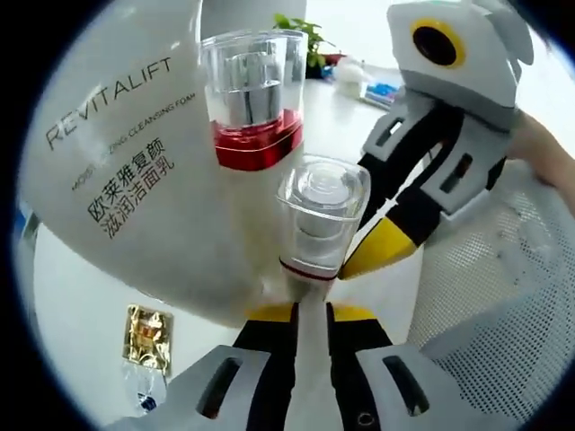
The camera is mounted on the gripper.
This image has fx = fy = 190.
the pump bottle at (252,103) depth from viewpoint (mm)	52
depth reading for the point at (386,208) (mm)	218
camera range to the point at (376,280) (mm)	162
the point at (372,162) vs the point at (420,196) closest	point at (420,196)
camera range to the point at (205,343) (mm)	115
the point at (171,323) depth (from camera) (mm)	119
